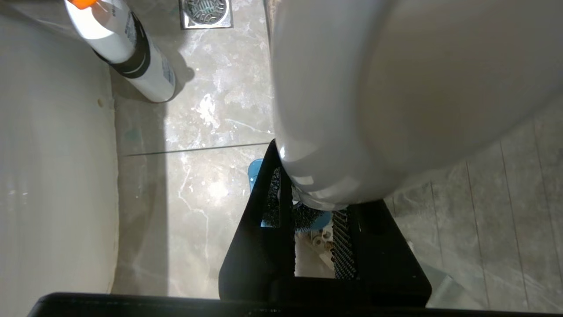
- What is the depth separation between the white spray bottle @ 128,52 and point 116,195, the farther of the two (centimeters)? Tell me briefly.
- I'd say 15 centimeters.
- Work out how far the white spray bottle @ 128,52 is from point 59,136. (in centimeters) Tell me briefly.
- About 15 centimeters, straight-line.
- Based on this photo, what's the distance between point 438,247 and point 116,195 (centimeters)? Tell me briefly.
- Around 60 centimeters.
- what is distance of point 245,42 to the camera
(in centimeters) Tell me briefly.
- It's roughly 55 centimeters from the lens.
